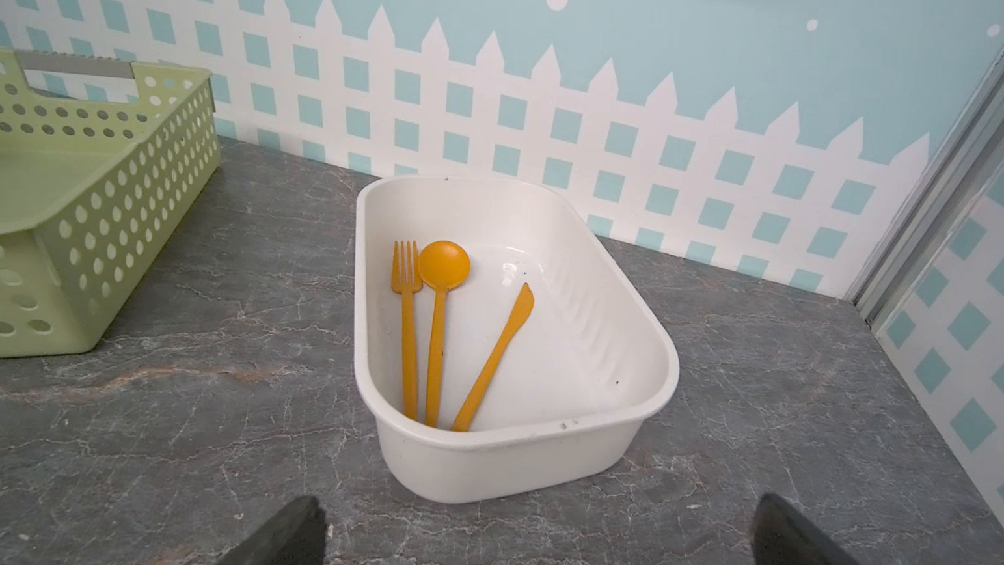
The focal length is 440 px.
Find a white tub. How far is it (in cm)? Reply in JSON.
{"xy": [589, 368], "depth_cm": 30.1}
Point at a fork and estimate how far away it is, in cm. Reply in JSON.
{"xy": [407, 279], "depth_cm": 34.2}
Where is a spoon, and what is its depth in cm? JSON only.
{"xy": [441, 260], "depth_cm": 34.5}
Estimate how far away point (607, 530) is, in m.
0.22
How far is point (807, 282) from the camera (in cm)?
49.9
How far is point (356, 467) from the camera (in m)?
0.22
